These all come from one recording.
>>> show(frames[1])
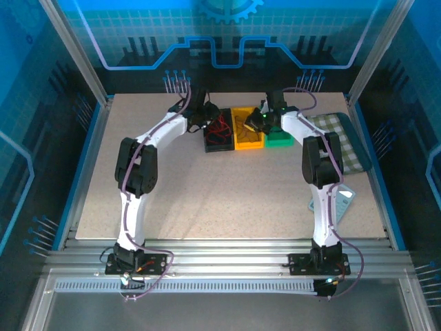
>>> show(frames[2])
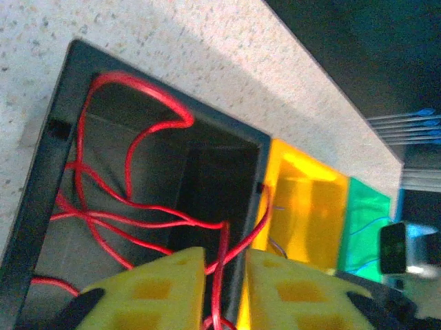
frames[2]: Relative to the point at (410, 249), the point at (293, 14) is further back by 3.4 inches.
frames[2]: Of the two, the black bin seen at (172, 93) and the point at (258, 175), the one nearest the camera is the black bin seen at (172, 93).
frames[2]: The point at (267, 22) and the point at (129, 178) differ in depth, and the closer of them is the point at (129, 178).
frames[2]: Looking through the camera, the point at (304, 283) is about 2.7 inches away.
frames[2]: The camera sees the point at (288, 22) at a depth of 11.7 inches.
